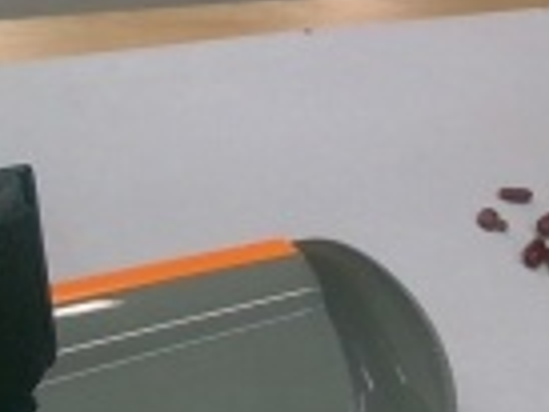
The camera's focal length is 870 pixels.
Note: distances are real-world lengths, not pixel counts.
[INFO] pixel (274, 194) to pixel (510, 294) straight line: 10.1 centimetres
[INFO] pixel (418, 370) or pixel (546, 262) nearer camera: Pixel (418, 370)
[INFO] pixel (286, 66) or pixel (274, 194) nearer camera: Pixel (274, 194)
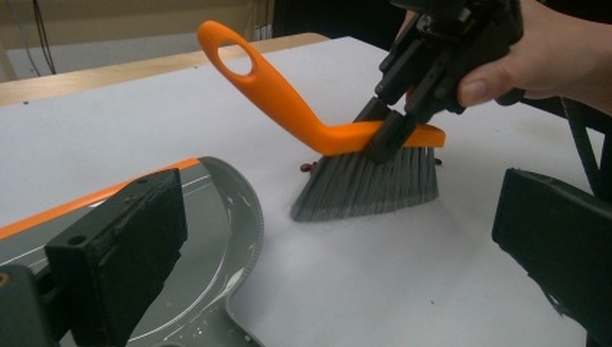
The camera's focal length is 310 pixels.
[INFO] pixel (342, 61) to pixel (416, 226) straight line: 39.2 centimetres
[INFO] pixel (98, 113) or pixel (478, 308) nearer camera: Pixel (478, 308)
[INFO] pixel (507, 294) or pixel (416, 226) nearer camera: Pixel (507, 294)
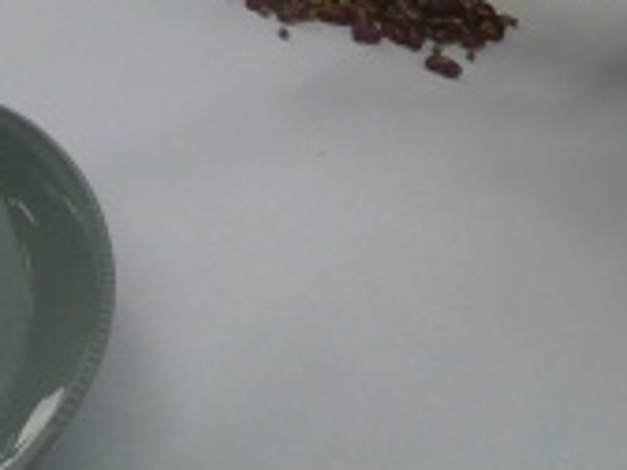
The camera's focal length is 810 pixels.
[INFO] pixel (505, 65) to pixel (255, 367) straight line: 20.8 centimetres
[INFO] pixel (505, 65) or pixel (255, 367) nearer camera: Pixel (255, 367)
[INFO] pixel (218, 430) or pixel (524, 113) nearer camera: Pixel (218, 430)
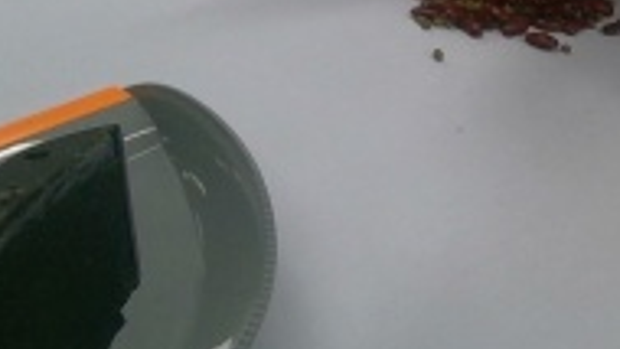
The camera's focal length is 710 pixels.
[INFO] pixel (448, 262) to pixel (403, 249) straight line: 1.6 centimetres
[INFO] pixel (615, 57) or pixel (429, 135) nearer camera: Pixel (429, 135)
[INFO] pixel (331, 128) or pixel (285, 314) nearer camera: Pixel (285, 314)
